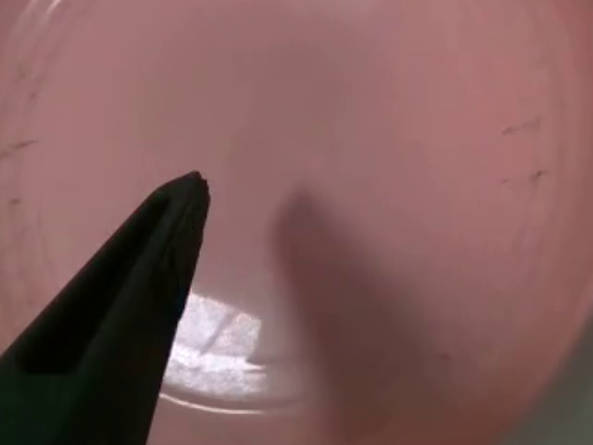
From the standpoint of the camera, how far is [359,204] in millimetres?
131

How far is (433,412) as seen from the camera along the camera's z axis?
116 mm

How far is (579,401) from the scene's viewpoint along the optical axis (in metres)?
0.108

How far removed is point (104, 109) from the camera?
160mm

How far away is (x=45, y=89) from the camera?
166 millimetres

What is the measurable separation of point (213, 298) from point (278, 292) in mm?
16

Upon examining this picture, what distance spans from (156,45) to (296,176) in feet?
0.171

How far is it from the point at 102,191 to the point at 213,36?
4.7 centimetres

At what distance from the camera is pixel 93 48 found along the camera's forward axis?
0.534 feet

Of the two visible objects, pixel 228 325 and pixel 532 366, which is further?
pixel 228 325

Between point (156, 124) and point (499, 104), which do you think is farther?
point (156, 124)

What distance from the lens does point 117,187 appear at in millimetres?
155

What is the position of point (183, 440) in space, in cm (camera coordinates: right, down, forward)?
(-2.4, 4.7, 13.6)

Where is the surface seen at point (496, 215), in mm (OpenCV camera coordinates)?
(40, -1, 118)

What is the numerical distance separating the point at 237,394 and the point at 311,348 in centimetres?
1.9

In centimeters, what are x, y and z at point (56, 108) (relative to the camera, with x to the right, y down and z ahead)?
(-6.0, -2.9, 16.4)

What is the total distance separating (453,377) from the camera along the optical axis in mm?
116

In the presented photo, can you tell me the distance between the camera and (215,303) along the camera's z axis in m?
0.140

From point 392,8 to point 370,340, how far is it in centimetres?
7.4

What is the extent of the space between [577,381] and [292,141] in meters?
0.080
